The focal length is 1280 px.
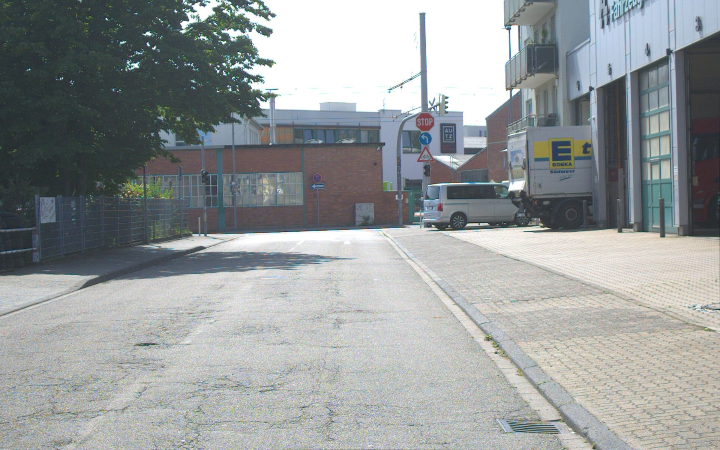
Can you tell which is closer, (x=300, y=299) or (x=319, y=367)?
(x=319, y=367)

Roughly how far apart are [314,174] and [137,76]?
42.2 meters

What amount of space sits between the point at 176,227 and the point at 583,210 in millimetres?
15683

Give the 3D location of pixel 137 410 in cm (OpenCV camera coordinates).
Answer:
(-163, 140, 955)

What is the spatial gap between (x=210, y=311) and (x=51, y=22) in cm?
1800

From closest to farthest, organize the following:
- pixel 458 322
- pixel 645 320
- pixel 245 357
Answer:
pixel 245 357 < pixel 645 320 < pixel 458 322

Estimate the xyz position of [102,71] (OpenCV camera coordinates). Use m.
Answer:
(-7.11, -4.11, 35.75)

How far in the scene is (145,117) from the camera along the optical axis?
3518 cm

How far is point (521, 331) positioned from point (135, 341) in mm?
4306

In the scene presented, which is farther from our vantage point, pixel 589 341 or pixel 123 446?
pixel 589 341

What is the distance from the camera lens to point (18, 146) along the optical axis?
127 ft

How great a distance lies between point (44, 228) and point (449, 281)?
1092 cm

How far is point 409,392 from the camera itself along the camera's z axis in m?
10.4

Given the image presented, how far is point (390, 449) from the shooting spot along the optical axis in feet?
26.7

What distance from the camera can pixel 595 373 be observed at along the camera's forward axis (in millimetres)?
11013

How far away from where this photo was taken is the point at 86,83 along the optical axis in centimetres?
3524

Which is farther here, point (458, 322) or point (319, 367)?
point (458, 322)

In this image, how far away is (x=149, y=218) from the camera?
43608 mm

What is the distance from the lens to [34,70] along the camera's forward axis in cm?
3686

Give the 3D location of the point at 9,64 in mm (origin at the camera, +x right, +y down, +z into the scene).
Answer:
(-9662, -4304, 35649)

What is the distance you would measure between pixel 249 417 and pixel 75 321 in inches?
320

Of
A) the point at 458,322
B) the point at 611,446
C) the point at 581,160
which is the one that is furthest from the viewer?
the point at 581,160

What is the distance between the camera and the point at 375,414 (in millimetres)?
9421
